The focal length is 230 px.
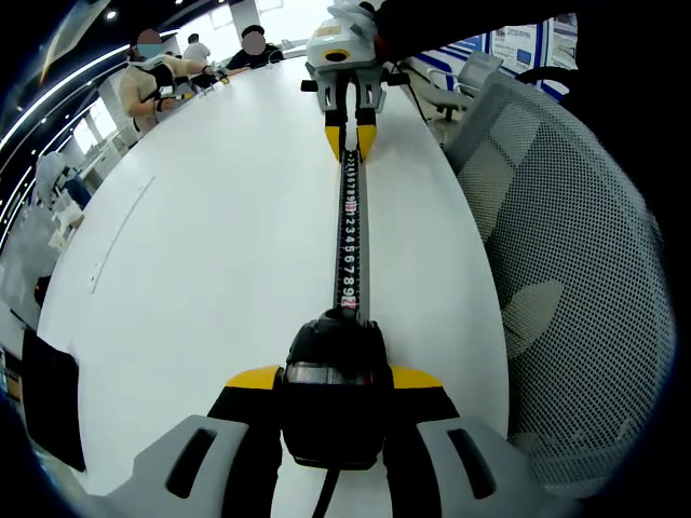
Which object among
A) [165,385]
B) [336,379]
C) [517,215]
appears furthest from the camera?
[517,215]

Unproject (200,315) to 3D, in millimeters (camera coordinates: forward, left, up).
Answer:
(194, 142, -52)

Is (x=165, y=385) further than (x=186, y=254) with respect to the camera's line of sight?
No

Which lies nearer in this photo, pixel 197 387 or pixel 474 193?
pixel 197 387

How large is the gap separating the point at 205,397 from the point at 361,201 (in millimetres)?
251

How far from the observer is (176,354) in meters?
0.174

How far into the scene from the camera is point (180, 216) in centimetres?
28.0

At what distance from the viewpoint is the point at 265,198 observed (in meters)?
0.271

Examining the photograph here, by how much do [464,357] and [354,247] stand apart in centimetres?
13.7

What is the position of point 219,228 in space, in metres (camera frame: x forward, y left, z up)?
(0.253, 0.151, 0.044)

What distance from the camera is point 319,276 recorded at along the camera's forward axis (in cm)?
20.6

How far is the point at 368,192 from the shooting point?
255 millimetres

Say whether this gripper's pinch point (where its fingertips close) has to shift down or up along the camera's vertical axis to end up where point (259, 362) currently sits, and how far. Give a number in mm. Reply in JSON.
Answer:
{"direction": "down", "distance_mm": 23}

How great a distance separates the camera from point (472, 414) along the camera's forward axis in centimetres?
12.9

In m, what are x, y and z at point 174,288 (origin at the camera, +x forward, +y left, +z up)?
(0.214, 0.195, -0.029)

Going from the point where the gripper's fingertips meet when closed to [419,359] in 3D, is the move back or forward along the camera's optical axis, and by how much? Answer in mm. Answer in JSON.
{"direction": "forward", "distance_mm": 44}

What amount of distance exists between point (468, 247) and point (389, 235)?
8.3 centimetres

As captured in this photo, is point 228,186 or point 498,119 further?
point 228,186

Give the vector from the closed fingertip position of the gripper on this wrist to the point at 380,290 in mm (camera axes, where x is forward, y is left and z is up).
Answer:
(77, -29, 35)

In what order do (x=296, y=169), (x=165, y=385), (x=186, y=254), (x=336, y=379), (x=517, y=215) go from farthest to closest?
(x=296, y=169), (x=186, y=254), (x=517, y=215), (x=165, y=385), (x=336, y=379)

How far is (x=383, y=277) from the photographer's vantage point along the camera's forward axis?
0.199 meters

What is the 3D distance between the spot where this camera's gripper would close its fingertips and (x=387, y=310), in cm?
7.8

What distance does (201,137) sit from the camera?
0.441 metres

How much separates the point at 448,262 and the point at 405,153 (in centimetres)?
18.3

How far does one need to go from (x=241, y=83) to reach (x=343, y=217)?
3.646 ft

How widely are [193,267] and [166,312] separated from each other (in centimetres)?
6.3

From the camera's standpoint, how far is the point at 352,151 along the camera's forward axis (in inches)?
11.13
